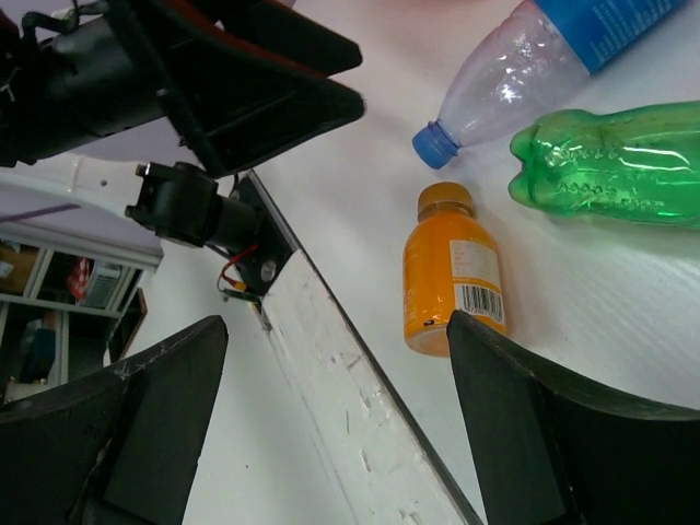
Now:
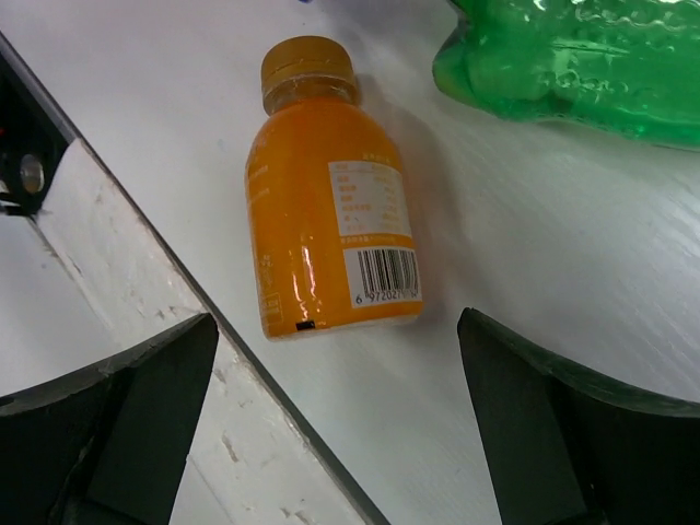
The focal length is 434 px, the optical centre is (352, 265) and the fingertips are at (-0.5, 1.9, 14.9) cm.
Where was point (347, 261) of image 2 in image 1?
[455, 290]
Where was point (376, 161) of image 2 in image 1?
[478, 242]
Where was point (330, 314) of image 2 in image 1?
[444, 316]
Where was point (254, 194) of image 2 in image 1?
[407, 259]
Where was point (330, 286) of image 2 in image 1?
[445, 302]
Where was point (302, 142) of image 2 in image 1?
[436, 231]
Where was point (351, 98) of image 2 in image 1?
[470, 215]
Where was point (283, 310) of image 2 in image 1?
[417, 316]
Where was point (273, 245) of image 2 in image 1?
[415, 283]
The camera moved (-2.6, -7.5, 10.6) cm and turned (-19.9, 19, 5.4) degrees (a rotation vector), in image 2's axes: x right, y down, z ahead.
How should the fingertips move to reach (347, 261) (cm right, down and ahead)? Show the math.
Same point in image 1: (455, 290)
Lens distortion: small
With the camera's turn undone = (455, 290) rotated by (19.9, -19, -5.4) degrees = (304, 132)
Disparity in y = 132 − 261 = -129 px
Pixels from centre = 132 − 265 = -133 px
Depth = (focal length × move down − pixels from centre × move ahead) ÷ disparity = (434 × (-7.5) − (-133) × 10.6) ÷ (-129) = (-3255 − (-1409.8)) ÷ (-129) = -1845.2 ÷ (-129) = 14.3 cm
Right of the camera = (x − centre x) × depth ÷ focal length = (347 − 352) × 14.3 ÷ 434 = -0.2 cm
Down from the camera = (y − centre y) × depth ÷ focal length = (261 − 265) × 14.3 ÷ 434 = -0.1 cm
From the fingertips = (right, down, depth) − fingertips = (-0.2, -0.1, 14.3) − (-0.5, 1.9, 14.9) = (0.3, -2.0, -0.6) cm
Between the fingers? maybe
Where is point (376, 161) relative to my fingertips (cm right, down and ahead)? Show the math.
Same point in image 1: (478, 242)
Lens distortion: small
With the camera's turn undone = (478, 242) rotated by (19.9, -19, -5.4) degrees = (323, 79)
Disparity in y = 79 − 161 = -82 px
Pixels from centre = 79 − 265 = -186 px
Depth = (focal length × move down − pixels from centre × move ahead) ÷ disparity = (434 × (-7.5) − (-186) × 10.6) ÷ (-82) = (-3255 − (-1971.6)) ÷ (-82) = -1283.4 ÷ (-82) = 15.7 cm
Right of the camera = (x − centre x) × depth ÷ focal length = (376 − 352) × 15.7 ÷ 434 = 0.9 cm
Down from the camera = (y − centre y) × depth ÷ focal length = (161 − 265) × 15.7 ÷ 434 = -3.8 cm
From the fingertips = (right, down, depth) − fingertips = (0.9, -3.8, 15.7) − (-0.5, 1.9, 14.9) = (1.4, -5.7, 0.8) cm
Between the fingers? no
